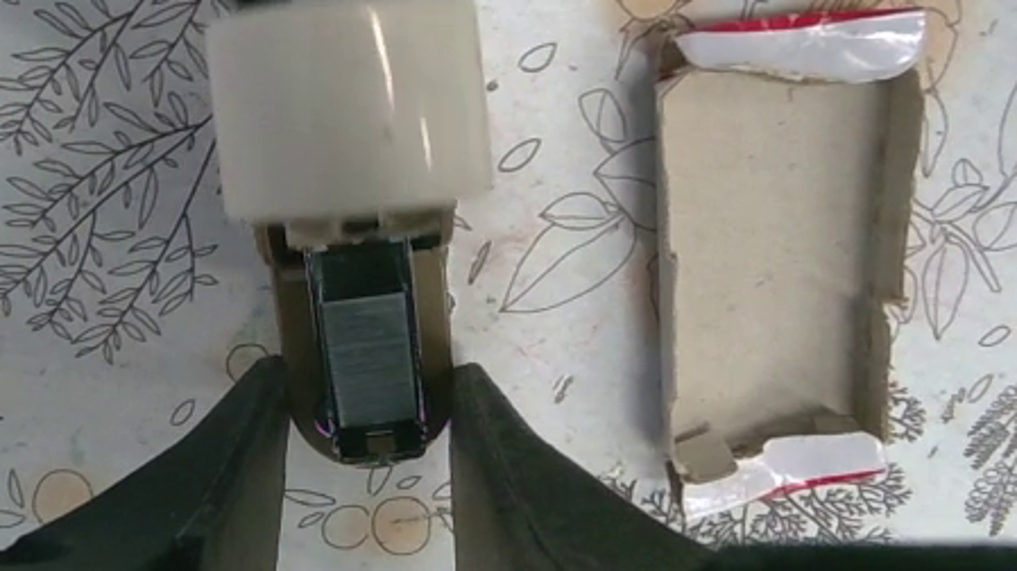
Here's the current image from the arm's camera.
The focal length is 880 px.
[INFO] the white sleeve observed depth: 4.1 inches
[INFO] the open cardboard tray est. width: 1.6 inches
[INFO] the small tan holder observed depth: 5.1 inches
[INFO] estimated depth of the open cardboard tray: 5.8 inches
